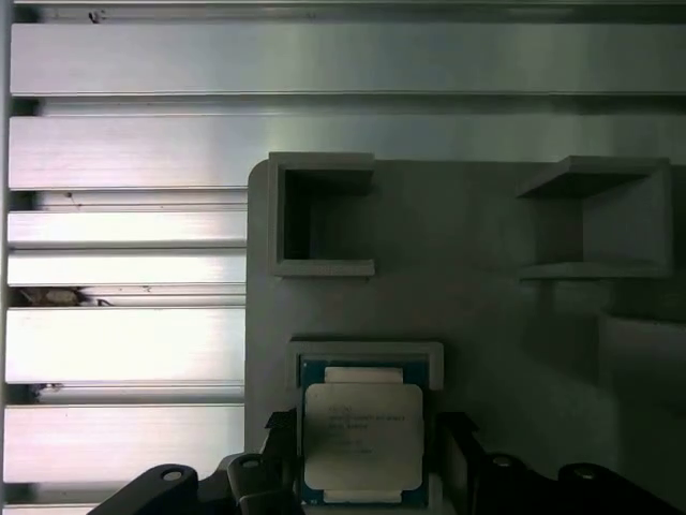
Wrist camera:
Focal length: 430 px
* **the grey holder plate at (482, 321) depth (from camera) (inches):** 7
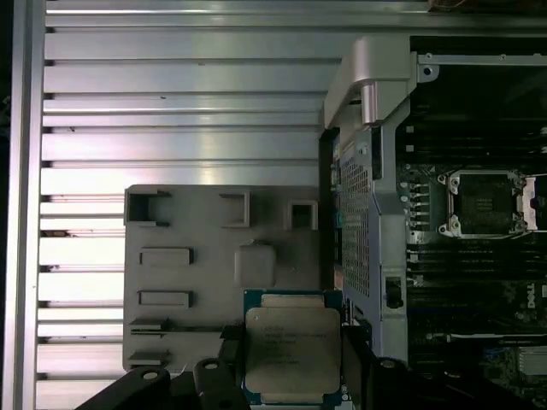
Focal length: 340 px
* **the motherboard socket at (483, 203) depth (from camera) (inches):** 14
